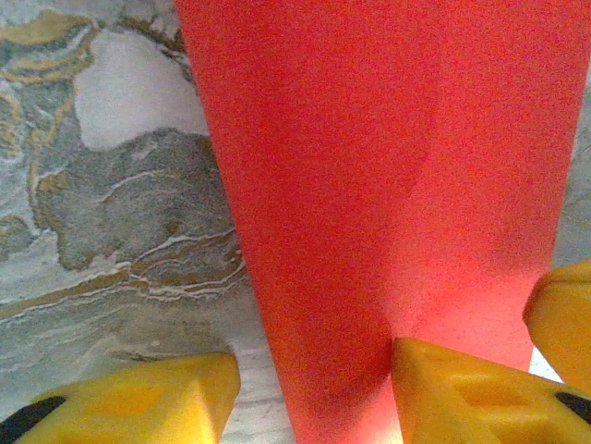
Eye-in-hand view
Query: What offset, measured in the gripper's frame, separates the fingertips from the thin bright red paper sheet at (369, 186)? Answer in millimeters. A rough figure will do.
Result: 13 to the right; 46 up; 4 forward
